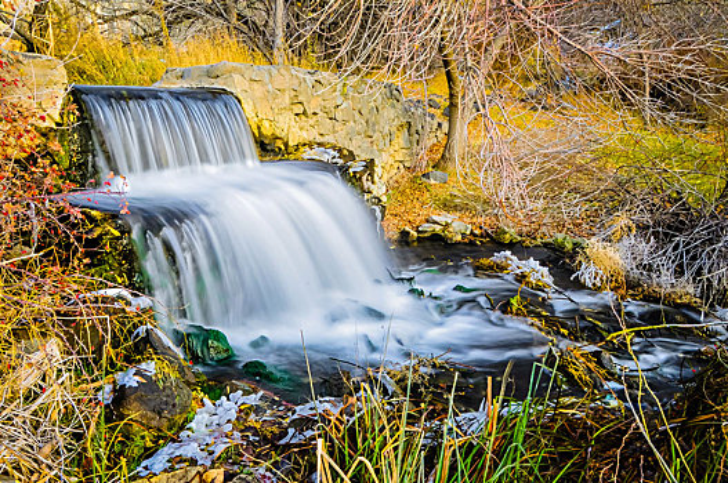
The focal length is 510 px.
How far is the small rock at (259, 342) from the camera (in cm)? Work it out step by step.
Endpoints: (251, 347), (268, 337)
Real size ≈ 17.0 cm
Size in the image = √((268 - 251)² + (347 - 337)²) = 20 px
Depth = focal length · real size / size in the image = 510 · 17.0 / 20 = 433.5 cm
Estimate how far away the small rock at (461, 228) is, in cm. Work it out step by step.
Endpoints: (449, 224), (471, 231)
Real size ≈ 35.0 cm
Size in the image = √((471 - 449)² + (231 - 224)²) = 23 px
Depth = focal length · real size / size in the image = 510 · 35.0 / 23 = 776.1 cm
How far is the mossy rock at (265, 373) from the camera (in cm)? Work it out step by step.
Endpoints: (243, 364), (283, 381)
Real size ≈ 32.0 cm
Size in the image = √((283 - 243)² + (381 - 364)²) = 43 px
Depth = focal length · real size / size in the image = 510 · 32.0 / 43 = 379.5 cm
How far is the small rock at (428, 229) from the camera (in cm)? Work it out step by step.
Endpoints: (417, 228), (443, 228)
Real size ≈ 39.5 cm
Size in the image = 443 - 417 = 26 px
Depth = focal length · real size / size in the image = 510 · 39.5 / 26 = 774.8 cm
